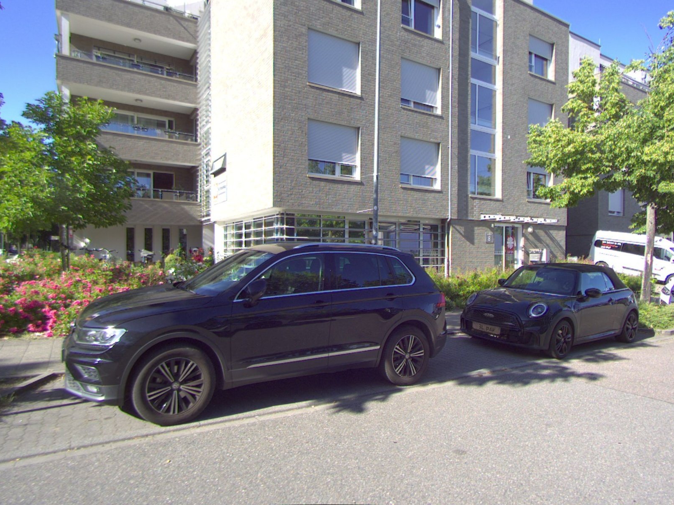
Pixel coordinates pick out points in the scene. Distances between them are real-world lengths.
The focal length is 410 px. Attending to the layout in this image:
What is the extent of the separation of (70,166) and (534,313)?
995 centimetres

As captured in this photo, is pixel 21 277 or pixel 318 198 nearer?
pixel 21 277

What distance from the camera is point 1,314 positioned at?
661cm

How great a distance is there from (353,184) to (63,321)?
9776 mm

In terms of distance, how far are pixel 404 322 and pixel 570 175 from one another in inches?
375

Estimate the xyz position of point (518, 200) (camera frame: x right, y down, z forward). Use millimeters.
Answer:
(8427, -2298, 19358)

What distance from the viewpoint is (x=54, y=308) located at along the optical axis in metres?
7.11

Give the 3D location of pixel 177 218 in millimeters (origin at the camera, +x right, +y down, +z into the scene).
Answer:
(-7854, -1621, 20295)

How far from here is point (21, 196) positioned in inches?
337

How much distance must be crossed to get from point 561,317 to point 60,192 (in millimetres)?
10421

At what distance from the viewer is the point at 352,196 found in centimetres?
1438

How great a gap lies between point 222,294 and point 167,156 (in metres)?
18.2

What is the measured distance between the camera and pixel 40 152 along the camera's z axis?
9.92 m

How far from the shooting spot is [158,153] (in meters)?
19.9

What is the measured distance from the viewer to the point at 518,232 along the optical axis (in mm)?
19579

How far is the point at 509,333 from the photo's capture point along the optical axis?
6605 millimetres

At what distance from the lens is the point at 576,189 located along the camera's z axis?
11.3 meters

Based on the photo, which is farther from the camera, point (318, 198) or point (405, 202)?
point (405, 202)

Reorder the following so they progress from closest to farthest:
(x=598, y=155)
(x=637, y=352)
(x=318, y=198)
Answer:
(x=637, y=352) < (x=598, y=155) < (x=318, y=198)

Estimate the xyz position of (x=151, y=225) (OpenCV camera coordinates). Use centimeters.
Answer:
(-995, -137, 2204)

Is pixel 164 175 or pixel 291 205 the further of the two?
pixel 164 175

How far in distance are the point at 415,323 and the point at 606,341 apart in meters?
4.83

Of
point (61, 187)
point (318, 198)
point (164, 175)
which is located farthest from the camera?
point (164, 175)
